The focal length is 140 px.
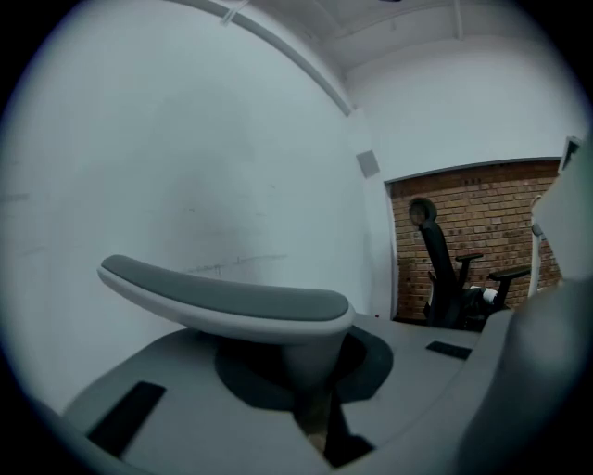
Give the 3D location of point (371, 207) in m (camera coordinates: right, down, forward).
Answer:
(0.642, -0.258, 1.125)

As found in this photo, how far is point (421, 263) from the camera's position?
39.68 inches

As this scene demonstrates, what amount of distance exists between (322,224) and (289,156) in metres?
0.289

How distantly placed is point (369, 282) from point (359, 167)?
37.80 inches

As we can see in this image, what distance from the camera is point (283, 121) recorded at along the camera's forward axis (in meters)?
0.434

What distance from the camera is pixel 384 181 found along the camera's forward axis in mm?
1078

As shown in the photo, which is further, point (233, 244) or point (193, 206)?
point (233, 244)

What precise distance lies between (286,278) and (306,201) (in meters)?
0.274

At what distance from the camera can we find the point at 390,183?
3.784 feet

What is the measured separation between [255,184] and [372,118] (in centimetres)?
154.1

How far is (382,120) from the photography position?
100.1 centimetres

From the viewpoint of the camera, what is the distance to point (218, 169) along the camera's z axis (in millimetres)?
270

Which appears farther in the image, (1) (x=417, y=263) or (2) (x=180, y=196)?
(1) (x=417, y=263)

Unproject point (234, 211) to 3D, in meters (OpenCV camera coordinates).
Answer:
(-0.141, -0.058, 0.298)

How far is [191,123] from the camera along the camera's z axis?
0.216 meters

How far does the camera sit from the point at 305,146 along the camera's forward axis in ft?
1.704

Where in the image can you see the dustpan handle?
(227, 302)

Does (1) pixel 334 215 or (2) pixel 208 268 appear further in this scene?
(1) pixel 334 215
